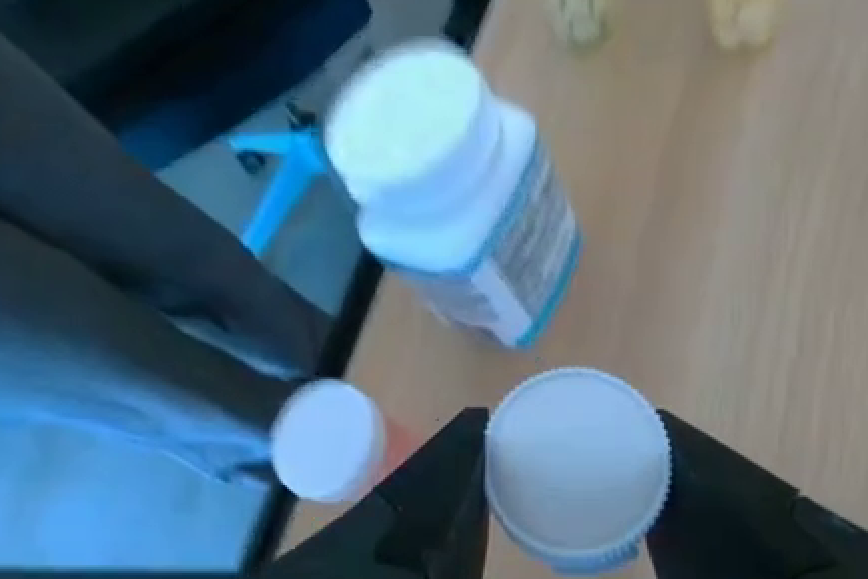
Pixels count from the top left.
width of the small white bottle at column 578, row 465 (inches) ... 1.0
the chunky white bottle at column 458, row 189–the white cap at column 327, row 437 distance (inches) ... 2.4
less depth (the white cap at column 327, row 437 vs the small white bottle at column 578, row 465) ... small white bottle
